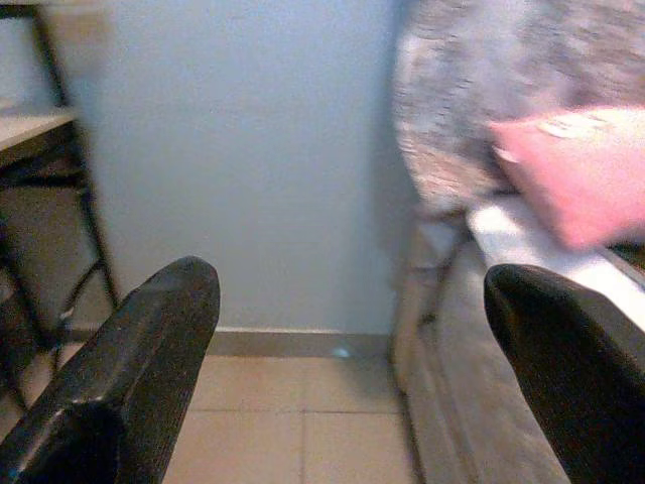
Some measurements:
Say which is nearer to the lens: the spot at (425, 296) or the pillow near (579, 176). pillow near (579, 176)
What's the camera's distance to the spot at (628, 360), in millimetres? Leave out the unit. 61
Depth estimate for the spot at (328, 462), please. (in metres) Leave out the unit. 0.903
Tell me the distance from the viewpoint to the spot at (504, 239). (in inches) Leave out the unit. 24.4
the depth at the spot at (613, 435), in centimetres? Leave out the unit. 6.3
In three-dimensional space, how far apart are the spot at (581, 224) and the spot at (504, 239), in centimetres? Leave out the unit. 12.9
